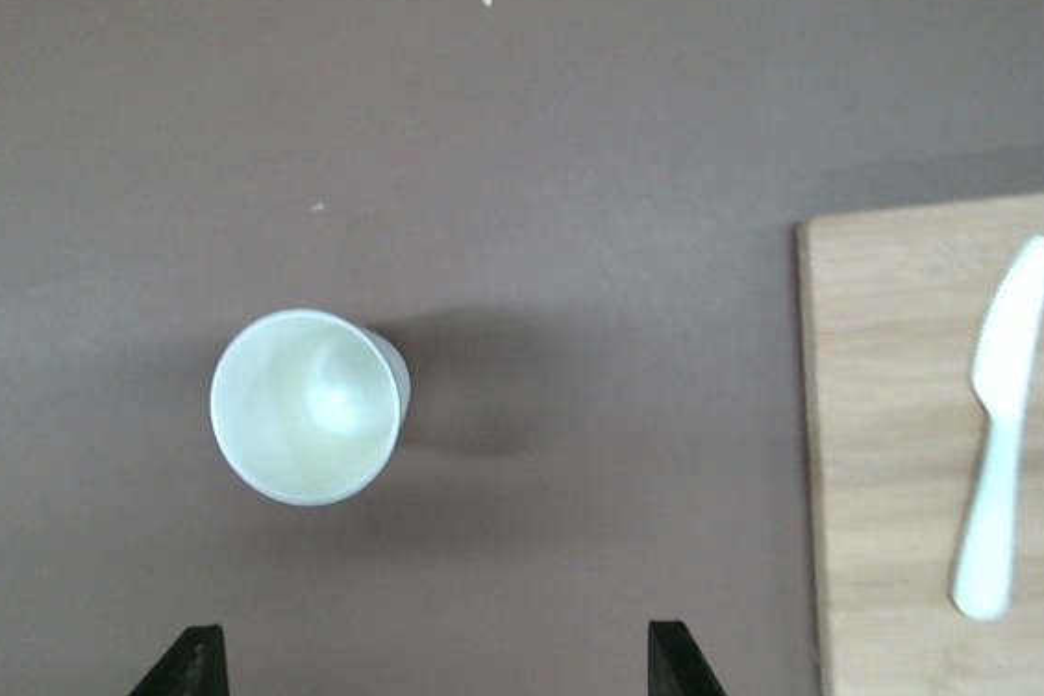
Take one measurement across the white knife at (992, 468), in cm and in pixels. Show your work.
Actual size ~ 17.3 cm
Edges: (973, 618), (1023, 244)
Size in pixels = sqrt((1023 - 973)**2 + (618 - 244)**2) = 377 px
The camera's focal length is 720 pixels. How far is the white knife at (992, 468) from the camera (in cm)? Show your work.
Depth = focal length * actual size / size in pixels = 720 * 17.3 / 377 = 33.0 cm
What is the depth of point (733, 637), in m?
0.356
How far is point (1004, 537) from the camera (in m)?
0.326
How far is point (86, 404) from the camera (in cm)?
37.1
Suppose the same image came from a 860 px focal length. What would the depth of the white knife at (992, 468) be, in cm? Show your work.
Depth = focal length * actual size / size in pixels = 860 * 17.3 / 377 = 39.5 cm
